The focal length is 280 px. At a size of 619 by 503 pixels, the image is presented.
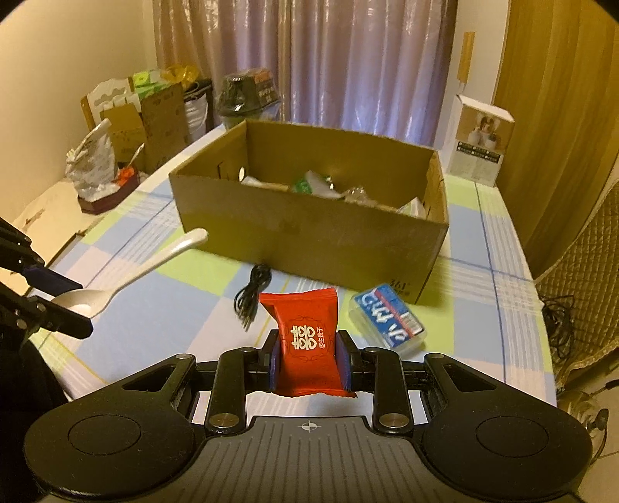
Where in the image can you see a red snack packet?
(307, 344)

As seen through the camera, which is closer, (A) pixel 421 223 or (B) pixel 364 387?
(B) pixel 364 387

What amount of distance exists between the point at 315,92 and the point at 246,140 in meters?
1.18

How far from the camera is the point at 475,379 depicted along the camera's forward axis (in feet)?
0.23

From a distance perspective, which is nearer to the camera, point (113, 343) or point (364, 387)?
point (364, 387)

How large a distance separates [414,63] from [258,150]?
1174 millimetres

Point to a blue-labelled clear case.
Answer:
(387, 317)

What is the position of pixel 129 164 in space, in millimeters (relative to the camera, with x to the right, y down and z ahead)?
(-796, -433, 1027)

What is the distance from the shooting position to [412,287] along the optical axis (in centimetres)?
32.0

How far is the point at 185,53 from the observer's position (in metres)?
1.33

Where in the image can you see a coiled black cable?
[251, 294]

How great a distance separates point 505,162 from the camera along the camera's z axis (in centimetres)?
63.3

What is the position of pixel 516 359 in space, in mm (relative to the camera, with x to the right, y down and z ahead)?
(261, 121, 276)

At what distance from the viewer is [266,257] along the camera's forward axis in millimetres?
359

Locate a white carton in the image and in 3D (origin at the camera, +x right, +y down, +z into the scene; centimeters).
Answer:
(481,143), at (37.8, -26.2, 50.7)

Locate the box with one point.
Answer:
(309, 232)

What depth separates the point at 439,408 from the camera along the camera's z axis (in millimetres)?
65

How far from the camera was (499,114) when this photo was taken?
0.46 metres

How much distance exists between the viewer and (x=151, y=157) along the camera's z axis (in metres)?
1.09

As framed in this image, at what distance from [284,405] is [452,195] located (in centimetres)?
50.0

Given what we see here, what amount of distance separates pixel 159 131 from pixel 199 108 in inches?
14.28

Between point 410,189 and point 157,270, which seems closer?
point 157,270
